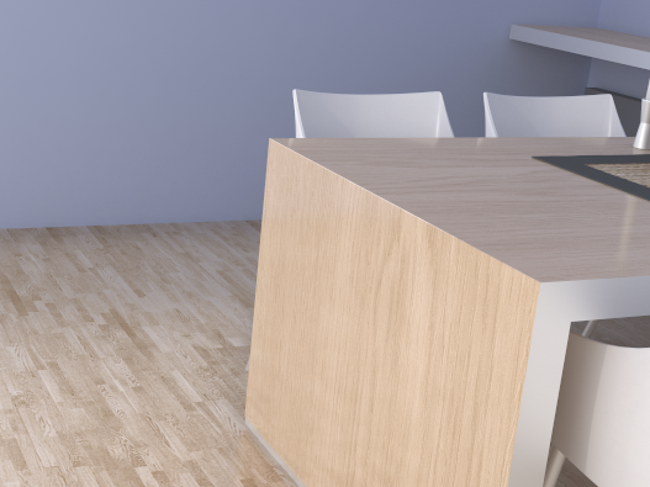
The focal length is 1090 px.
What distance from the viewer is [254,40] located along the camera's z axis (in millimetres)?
4245

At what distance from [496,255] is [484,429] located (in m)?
0.28

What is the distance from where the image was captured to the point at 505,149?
8.64ft

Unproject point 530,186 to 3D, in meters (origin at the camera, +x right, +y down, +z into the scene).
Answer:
(0.42, -0.12, 2.27)

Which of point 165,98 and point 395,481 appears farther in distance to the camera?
point 165,98

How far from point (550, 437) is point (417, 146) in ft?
3.23

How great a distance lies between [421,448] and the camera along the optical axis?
1.97 meters

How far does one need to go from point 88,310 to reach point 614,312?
1.97 m

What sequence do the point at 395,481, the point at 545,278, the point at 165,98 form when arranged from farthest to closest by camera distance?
the point at 165,98 → the point at 395,481 → the point at 545,278

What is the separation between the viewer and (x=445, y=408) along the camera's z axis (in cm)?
189

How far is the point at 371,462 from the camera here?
7.00 feet

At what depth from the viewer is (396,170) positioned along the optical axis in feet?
7.54

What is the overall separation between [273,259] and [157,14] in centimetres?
185

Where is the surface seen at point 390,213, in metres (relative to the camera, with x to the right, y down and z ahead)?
(0.12, -0.05, 2.03)

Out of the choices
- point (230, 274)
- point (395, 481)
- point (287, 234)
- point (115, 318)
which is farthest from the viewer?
point (230, 274)

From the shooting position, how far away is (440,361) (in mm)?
1902

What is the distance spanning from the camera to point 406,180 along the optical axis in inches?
87.3

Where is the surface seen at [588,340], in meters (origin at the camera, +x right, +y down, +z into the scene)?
(0.42, 0.16, 1.81)

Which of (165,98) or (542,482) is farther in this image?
(165,98)

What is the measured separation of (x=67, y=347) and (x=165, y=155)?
53.3 inches

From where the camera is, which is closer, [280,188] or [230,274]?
[280,188]

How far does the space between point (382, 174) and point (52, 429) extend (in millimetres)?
1006

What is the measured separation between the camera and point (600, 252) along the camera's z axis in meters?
1.85
